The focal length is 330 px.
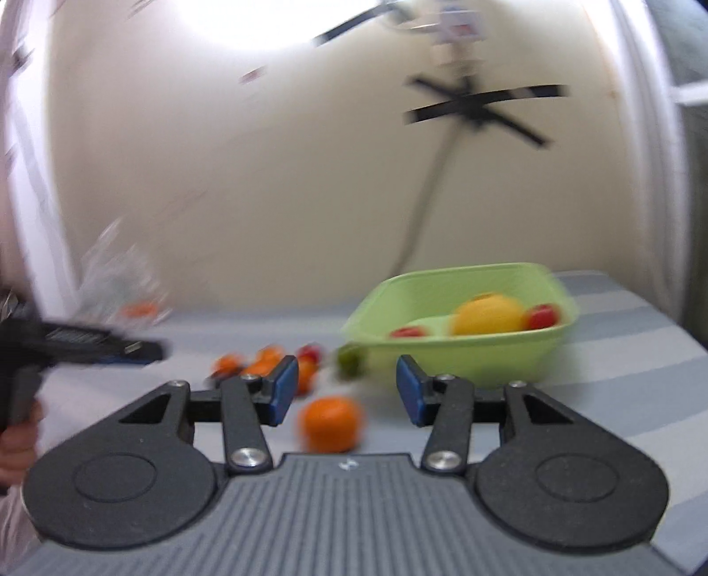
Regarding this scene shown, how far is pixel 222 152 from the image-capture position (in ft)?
1.660

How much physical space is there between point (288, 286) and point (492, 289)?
0.338 meters

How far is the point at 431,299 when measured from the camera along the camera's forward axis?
1.221 ft

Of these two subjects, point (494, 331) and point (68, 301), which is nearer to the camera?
point (494, 331)

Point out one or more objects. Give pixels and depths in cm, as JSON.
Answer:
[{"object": "orange tomato", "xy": [330, 423], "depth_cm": 19.7}]

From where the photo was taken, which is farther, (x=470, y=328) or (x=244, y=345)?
(x=244, y=345)

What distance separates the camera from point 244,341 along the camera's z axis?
0.437m

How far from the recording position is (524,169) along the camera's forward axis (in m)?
0.391

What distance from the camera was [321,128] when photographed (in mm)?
451

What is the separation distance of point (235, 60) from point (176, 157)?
21.3 centimetres

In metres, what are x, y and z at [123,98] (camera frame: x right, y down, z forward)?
(-0.488, -0.408, 0.518)

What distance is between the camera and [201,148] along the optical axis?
51.3 cm

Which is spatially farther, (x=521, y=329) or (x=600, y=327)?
(x=600, y=327)

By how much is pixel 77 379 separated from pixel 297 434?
1.417ft

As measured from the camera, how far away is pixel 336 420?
0.199m

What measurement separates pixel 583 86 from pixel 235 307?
707mm

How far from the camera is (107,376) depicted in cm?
38.7

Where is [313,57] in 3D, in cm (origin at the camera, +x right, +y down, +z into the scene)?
(-4.7, -34.2, 41.2)
